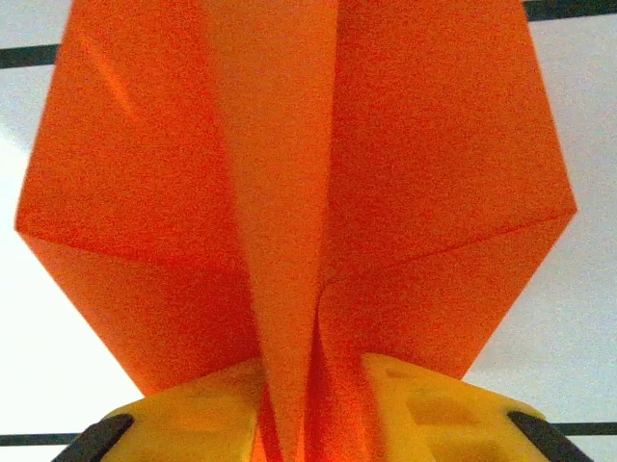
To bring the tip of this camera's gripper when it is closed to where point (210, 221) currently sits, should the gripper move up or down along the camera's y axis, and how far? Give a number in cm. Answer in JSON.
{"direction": "up", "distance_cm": 3.7}

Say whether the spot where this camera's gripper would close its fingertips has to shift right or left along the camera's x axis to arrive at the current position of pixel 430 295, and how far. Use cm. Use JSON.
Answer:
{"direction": "right", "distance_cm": 2.6}

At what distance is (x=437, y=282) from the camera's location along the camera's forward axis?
0.289 ft

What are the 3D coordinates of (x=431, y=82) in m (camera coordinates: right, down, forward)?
(0.026, -0.033, 0.081)

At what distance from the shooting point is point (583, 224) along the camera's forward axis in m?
0.086

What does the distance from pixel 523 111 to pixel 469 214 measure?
24 mm

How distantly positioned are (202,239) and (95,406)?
6.1cm

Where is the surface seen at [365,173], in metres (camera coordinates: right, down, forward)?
(0.013, -0.014, 0.085)

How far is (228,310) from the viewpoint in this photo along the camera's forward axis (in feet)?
0.293

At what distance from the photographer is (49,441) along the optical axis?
109 mm

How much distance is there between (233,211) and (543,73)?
73mm

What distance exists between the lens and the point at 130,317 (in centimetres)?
9.1

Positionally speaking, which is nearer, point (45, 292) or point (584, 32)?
point (584, 32)

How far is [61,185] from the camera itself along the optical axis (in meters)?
0.087

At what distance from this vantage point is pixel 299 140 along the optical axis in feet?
0.264

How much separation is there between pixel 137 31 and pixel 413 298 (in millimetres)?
85

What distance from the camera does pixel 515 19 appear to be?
0.251 ft

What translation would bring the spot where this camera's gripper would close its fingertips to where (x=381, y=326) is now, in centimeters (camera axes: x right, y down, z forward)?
(1.5, -1.3, -0.4)

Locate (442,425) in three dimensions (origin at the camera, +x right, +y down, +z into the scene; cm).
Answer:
(2.1, 3.0, 6.0)

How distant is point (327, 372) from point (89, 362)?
6.6 cm

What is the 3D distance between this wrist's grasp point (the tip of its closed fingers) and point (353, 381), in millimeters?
10

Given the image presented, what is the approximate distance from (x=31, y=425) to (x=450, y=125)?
138mm

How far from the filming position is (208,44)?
8.0 cm
